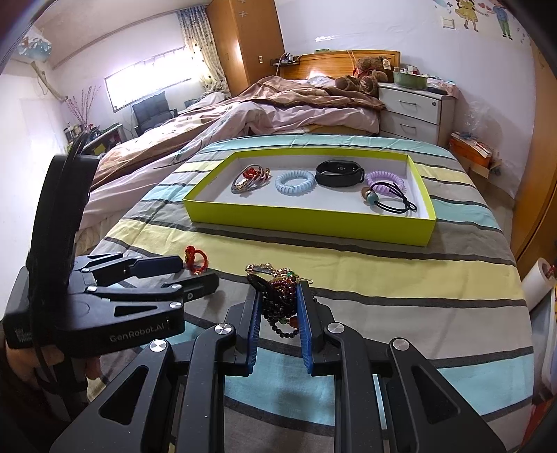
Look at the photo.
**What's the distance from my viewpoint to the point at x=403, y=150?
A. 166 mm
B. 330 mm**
B. 330 mm

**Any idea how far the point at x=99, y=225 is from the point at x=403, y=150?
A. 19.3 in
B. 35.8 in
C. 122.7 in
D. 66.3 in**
B. 35.8 in

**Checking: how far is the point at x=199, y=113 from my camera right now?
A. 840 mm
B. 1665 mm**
B. 1665 mm

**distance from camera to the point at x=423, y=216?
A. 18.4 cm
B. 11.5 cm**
A. 18.4 cm

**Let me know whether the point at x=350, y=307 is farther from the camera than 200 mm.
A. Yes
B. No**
B. No

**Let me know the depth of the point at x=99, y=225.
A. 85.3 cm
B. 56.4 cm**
B. 56.4 cm

